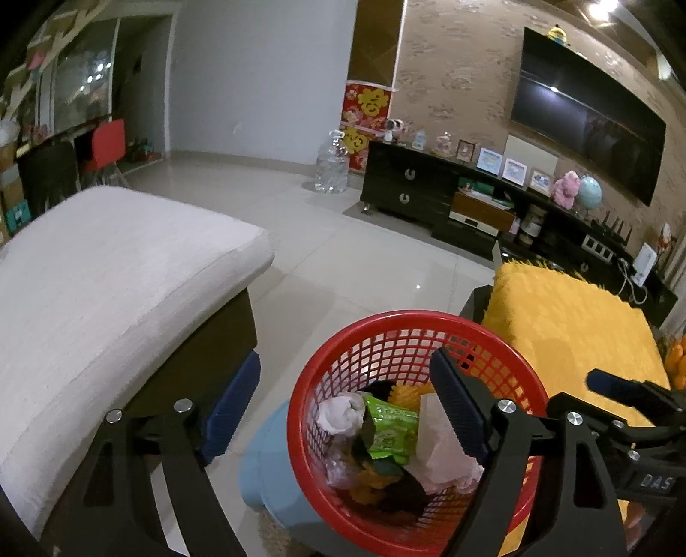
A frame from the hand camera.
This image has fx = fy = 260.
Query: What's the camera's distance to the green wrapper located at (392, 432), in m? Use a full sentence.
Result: In this image, the depth of the green wrapper located at (392, 432) is roughly 0.191m.
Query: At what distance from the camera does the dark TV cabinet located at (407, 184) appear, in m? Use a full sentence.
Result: The dark TV cabinet located at (407, 184) sits 1.308m from the camera.
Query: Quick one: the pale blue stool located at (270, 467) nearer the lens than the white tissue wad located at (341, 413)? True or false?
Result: false
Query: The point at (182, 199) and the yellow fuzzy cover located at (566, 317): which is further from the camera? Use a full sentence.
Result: Comparing how far the point at (182, 199) and the yellow fuzzy cover located at (566, 317) are from the camera, the farther is the point at (182, 199).
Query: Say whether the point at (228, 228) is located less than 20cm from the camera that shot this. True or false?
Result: false
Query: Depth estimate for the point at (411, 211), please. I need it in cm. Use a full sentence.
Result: Measured from the camera, the point at (411, 211) is 138.0cm away.
